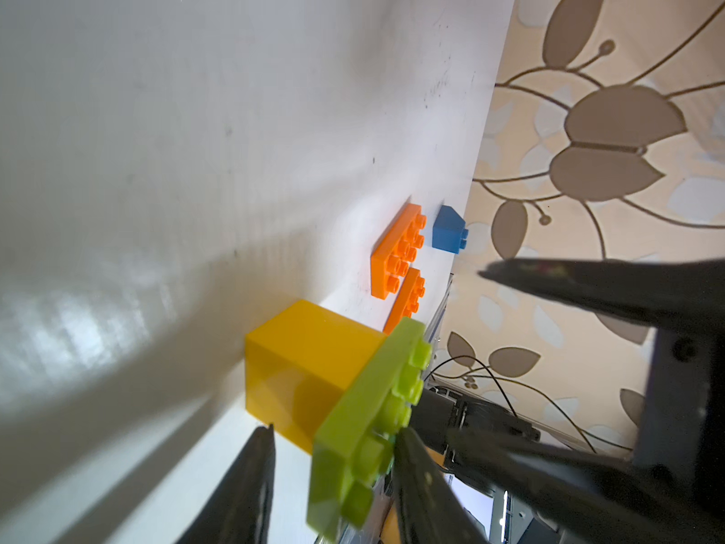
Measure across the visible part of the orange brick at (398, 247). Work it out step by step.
Physical size ≈ 6.9 cm
Opposite edges: (373, 295), (420, 207)
Size in pixels = √((420 - 373)² + (295 - 207)²) = 100 px
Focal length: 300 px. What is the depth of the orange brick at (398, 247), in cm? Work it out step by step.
Depth = focal length × physical size / size in pixels = 300 × 6.9 / 100 = 20.7 cm
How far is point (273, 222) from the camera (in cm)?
9.4
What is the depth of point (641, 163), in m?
0.439
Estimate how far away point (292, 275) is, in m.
0.112
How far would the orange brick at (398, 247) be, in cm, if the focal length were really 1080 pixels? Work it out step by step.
Depth = focal length × physical size / size in pixels = 1080 × 6.9 / 100 = 74.5 cm
